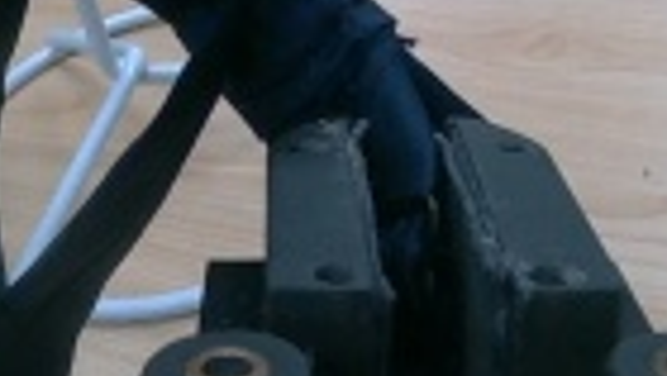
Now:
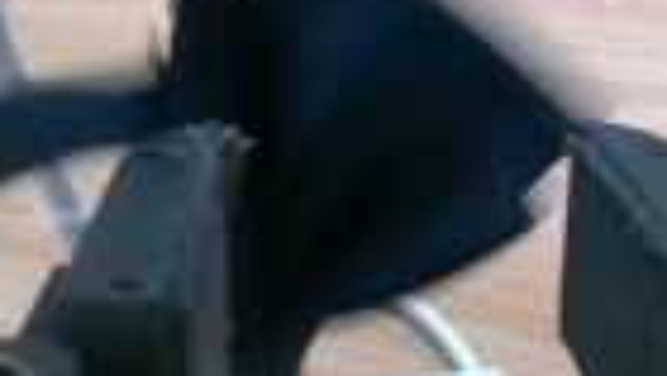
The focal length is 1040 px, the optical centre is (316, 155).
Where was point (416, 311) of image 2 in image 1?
hidden
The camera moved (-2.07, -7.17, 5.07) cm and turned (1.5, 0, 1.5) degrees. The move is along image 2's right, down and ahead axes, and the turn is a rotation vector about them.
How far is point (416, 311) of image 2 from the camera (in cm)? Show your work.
Match in image 1: hidden, so can't triangulate
Depth by eye ≈ 27.0 cm
